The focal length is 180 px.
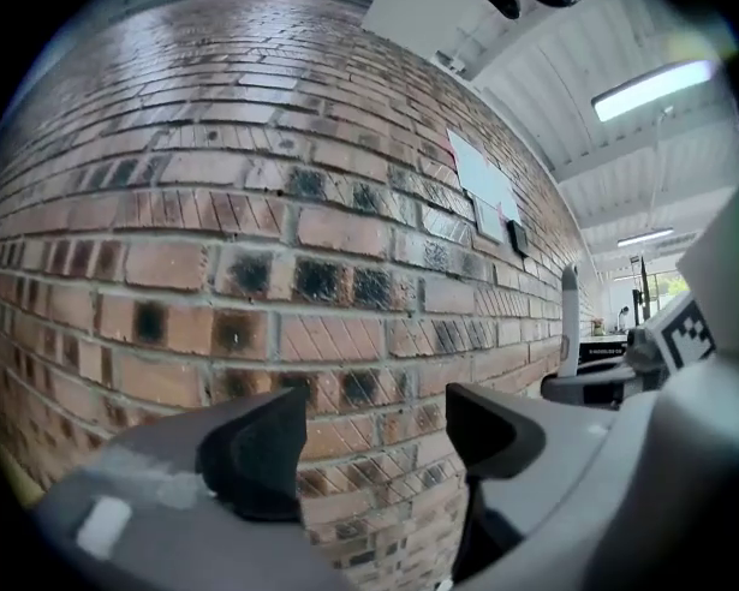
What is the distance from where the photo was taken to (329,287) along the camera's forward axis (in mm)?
197

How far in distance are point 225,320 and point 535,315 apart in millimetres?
652

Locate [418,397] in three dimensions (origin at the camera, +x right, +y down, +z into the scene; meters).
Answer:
(0.066, 0.138, 0.223)

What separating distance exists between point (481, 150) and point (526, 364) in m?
0.627

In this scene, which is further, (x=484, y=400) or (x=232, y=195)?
(x=232, y=195)

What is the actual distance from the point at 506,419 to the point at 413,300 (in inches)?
7.75

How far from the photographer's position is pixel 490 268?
0.324 meters

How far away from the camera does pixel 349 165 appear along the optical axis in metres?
0.226

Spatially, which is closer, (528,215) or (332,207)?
(332,207)

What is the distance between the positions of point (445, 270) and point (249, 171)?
0.990ft

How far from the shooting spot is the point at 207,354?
139mm

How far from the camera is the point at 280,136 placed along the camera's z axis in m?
0.191

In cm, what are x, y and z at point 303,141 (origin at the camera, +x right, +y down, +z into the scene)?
(-9.4, -21.8, 20.4)

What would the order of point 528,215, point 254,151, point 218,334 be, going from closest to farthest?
point 218,334 → point 254,151 → point 528,215

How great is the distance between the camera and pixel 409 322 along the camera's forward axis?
0.230 meters

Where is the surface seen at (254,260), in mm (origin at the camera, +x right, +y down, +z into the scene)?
(-119, -37, 168)

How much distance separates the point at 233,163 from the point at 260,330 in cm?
20.6

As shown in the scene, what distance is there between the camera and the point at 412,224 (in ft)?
0.838

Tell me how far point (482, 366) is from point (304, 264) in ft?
1.074

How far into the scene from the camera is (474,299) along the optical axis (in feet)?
0.949

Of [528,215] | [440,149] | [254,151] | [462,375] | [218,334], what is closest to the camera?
[218,334]

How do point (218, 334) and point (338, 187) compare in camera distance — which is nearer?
point (218, 334)

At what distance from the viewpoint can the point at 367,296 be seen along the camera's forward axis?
0.697 feet
